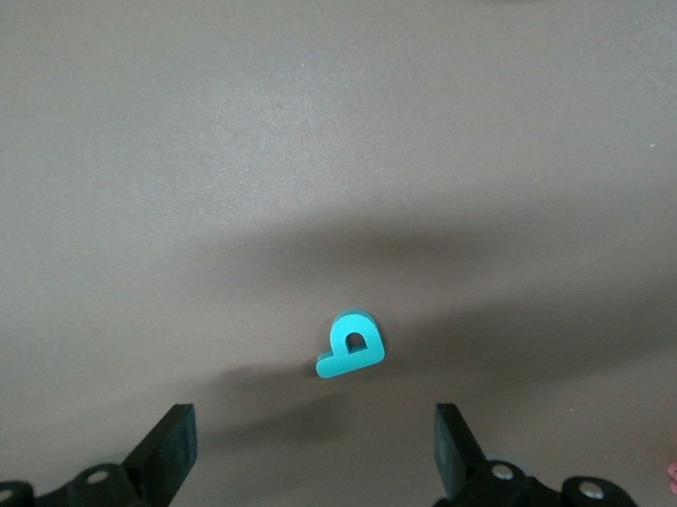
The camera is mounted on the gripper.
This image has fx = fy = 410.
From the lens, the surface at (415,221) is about 18.1 cm away.
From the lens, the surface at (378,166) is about 17.7 cm away.
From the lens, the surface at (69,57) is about 17.0 cm away.
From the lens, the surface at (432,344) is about 18.9 cm away.
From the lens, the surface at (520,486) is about 9.9 cm away.
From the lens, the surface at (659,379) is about 19.2 cm away.
